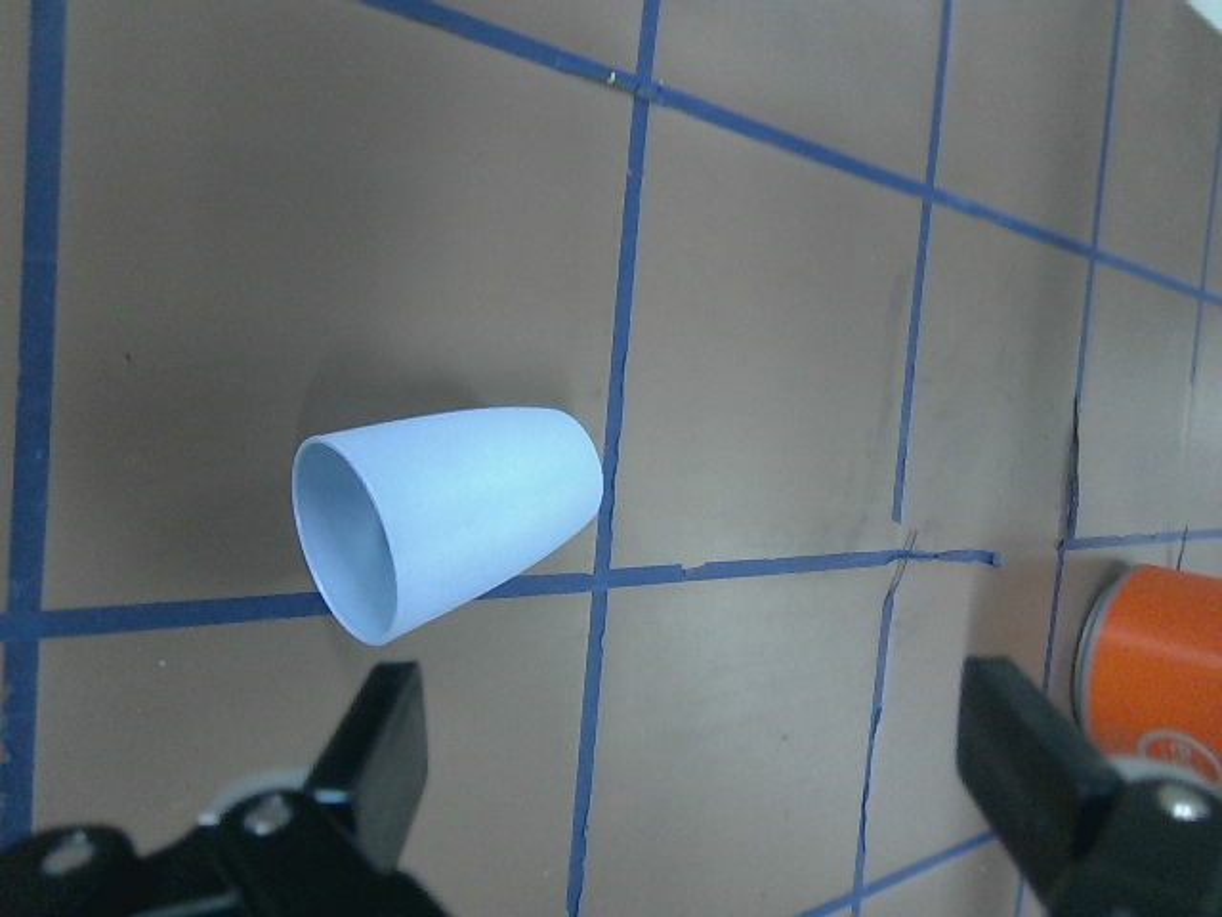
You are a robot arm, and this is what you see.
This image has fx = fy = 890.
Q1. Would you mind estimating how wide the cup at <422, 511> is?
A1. Maybe 2.7in.

